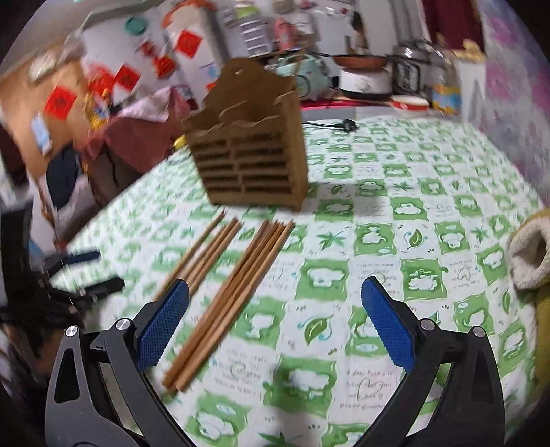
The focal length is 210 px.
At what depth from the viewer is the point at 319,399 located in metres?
0.101

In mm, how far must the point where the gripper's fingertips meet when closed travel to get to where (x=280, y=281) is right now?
62

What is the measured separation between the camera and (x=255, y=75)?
22.5 centimetres

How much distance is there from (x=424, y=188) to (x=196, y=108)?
296.4 cm

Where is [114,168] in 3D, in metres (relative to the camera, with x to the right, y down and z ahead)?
(-1.692, -0.540, 1.712)

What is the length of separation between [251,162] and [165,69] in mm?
3087

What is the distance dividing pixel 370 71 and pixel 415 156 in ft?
1.807

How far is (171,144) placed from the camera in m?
1.701

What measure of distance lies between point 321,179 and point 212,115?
0.188 meters

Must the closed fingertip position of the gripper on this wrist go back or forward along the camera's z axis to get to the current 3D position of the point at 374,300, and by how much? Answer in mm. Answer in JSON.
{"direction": "back", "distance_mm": 36}

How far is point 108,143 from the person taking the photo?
1079 mm

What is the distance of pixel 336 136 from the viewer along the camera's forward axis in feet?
1.412

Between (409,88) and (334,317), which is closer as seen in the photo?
(334,317)

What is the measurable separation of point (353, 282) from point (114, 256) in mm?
343

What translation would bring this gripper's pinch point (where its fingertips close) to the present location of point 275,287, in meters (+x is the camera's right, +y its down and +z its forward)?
(-0.001, 0.024, 0.055)

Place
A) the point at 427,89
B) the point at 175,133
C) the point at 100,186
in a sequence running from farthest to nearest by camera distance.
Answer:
the point at 175,133
the point at 100,186
the point at 427,89

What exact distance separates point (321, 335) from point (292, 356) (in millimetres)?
27

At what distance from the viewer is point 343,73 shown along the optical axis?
0.679m

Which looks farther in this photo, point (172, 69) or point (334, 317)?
point (172, 69)

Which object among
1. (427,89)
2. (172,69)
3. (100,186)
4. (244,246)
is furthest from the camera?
(172,69)

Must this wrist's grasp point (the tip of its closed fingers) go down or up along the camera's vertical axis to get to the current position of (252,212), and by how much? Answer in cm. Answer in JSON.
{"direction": "up", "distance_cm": 4.7}

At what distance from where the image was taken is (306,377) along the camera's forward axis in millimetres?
117

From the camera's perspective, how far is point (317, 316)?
0.153m

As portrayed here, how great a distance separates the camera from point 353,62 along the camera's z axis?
0.585m

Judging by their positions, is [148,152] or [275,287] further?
[148,152]

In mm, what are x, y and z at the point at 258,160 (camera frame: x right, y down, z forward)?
(-20, -69, 239)

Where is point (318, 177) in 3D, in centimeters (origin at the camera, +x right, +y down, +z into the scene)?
(6.4, -6.4, 31.1)
